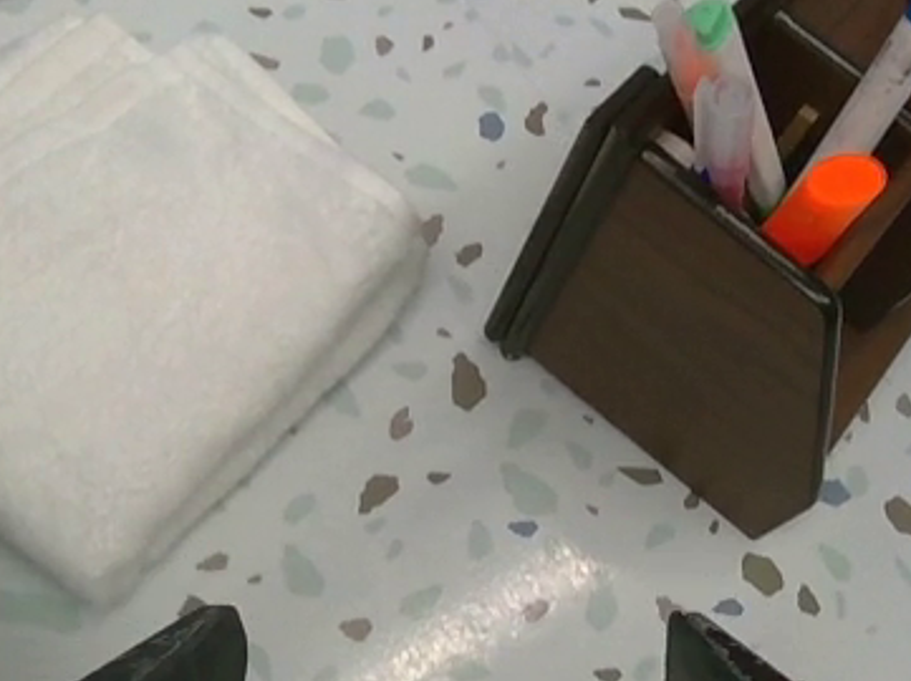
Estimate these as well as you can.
Operator: Set down on a tray, which would leave less free space on it, the white towel seen at (82, 296) or the orange-capped highlighter seen at (839, 187)?
Robot: the white towel
Operator: If claim one is that the white towel seen at (82, 296) is narrower than the orange-capped highlighter seen at (839, 187) and claim two is that the white towel seen at (82, 296) is wider than the orange-capped highlighter seen at (839, 187), which is accurate, claim one or claim two?
Robot: claim two
